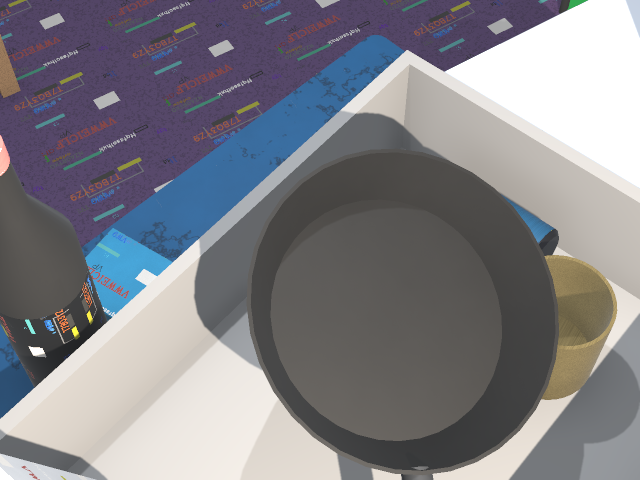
Input: If I'm looking through this camera, how far away is the pan @ (402, 312) in cm? Use a full sentence.
Output: In this image, the depth of the pan @ (402, 312) is roughly 79.5 cm.
Input: I need to know: is the spot at pixel (245, 237) over 110 cm from the camera?
Output: Nope
Input: Measured from the camera, is the spot at pixel (168, 312) farther than the spot at pixel (145, 148)?
Output: Nope
Input: Quick one: the spot at pixel (92, 215) or the spot at pixel (353, 87), which is farther out from the camera? Use a full sentence.
Output: Of the pair the spot at pixel (353, 87) and the spot at pixel (92, 215), the one farther out is the spot at pixel (92, 215).
